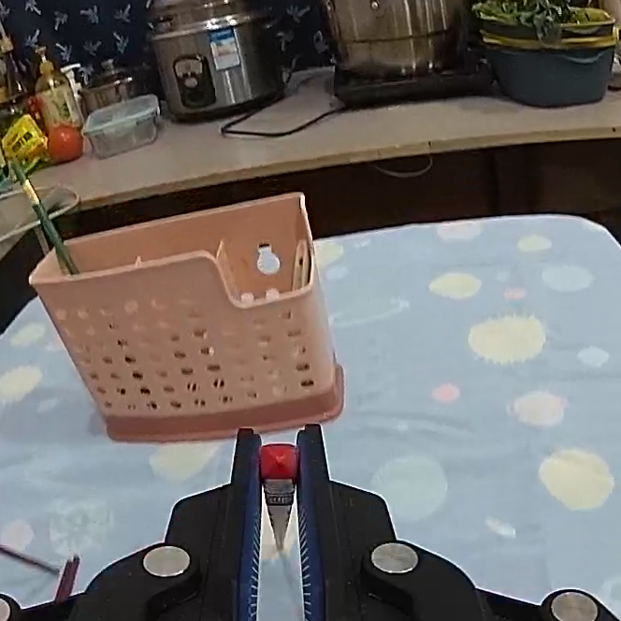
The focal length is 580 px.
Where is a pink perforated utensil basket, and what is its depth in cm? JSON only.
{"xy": [191, 324], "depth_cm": 36.0}
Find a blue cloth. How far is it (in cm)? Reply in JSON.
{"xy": [539, 429], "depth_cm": 34.1}
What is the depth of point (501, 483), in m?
0.315
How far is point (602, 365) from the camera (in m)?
0.374
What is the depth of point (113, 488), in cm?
38.5
